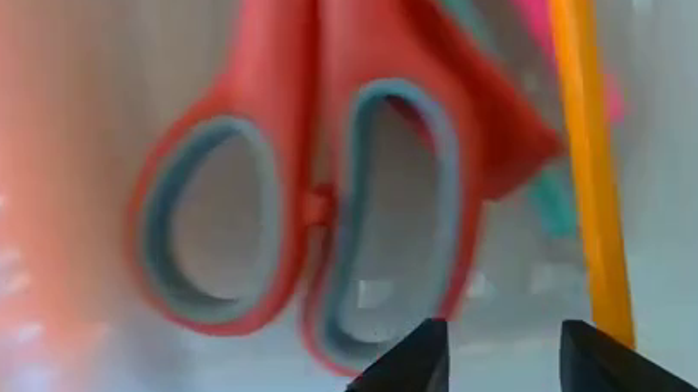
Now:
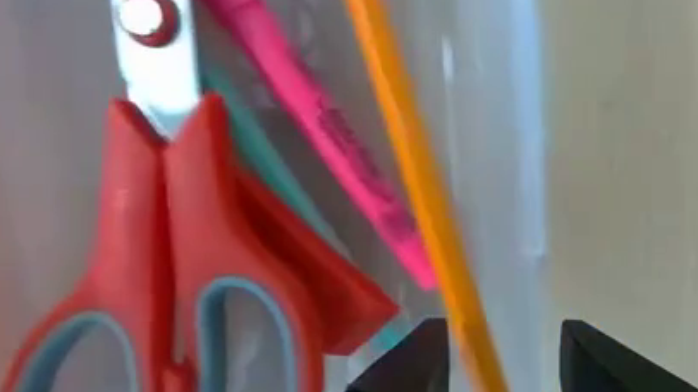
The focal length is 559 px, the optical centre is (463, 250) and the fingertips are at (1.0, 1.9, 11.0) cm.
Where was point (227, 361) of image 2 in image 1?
[372, 183]
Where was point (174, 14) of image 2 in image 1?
out of view
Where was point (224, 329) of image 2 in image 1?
[372, 145]
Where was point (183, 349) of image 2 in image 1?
[325, 172]
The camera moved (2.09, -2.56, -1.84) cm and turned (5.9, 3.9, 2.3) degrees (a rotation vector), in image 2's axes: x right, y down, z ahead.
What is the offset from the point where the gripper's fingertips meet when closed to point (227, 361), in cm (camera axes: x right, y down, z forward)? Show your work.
Match in image 1: (372, 183)
Lens distortion: small
Corrected for the turn = (372, 183) rotated by (-5.9, -3.9, -2.3) degrees = (332, 245)
Disparity in y = 245 - 361 = -116 px
Pixels from centre = 245 - 250 = -5 px
Depth = (focal length × move down - pixels from centre × move ahead) / disparity = (559 × (-2.56) - (-5) × (-1.84)) / (-116) = (-1431.04 - 9.2) / (-116) = -1440.24 / (-116) = 12.4 cm
Right of the camera = (x - centre x) × depth / focal length = (227 - 463) × 12.4 / 559 = -5.2 cm
Down from the camera = (y - centre y) × depth / focal length = (361 - 250) × 12.4 / 559 = 2.5 cm
Offset = (right, down, depth) - fingertips = (-5.2, 2.5, 12.4) - (1.0, 1.9, 11.0) = (-6.2, 0.6, 1.4) cm
Between the fingers? no
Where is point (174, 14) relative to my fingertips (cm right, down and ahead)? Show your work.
Match in image 1: out of view, so can't triangulate
Depth by eye ≈ 10.7 cm
Right of the camera = (x - centre x) × depth / focal length = (174 - 463) × 10.7 / 559 = -5.5 cm
Down from the camera = (y - centre y) × depth / focal length = (14 - 250) × 10.7 / 559 = -4.5 cm
Offset = (right, down, depth) - fingertips = (-5.5, -4.5, 10.7) - (1.0, 1.9, 11.0) = (-6.5, -6.4, -0.3) cm
Between the fingers? no
